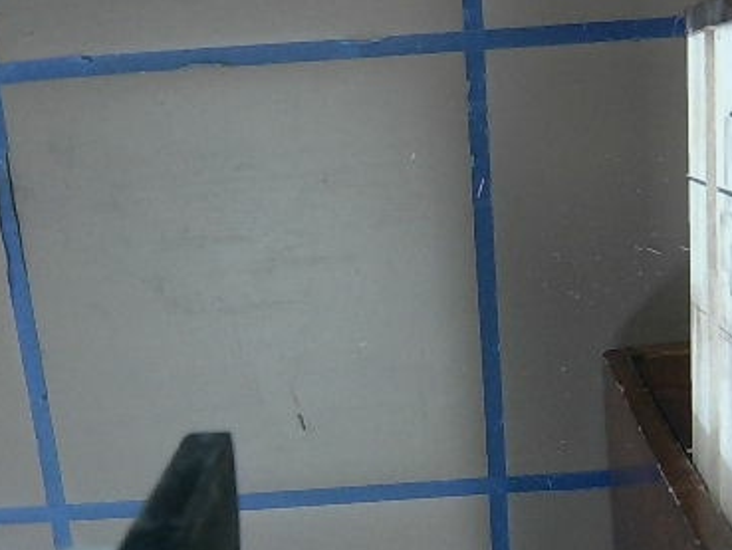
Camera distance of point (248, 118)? 0.46 m
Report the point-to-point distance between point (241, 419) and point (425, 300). 0.12 m
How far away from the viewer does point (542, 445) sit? 0.50 m
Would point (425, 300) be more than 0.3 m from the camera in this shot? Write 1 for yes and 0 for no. 1
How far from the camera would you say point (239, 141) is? 0.46 m
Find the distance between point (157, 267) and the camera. 0.49 m
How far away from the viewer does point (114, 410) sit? 0.51 m
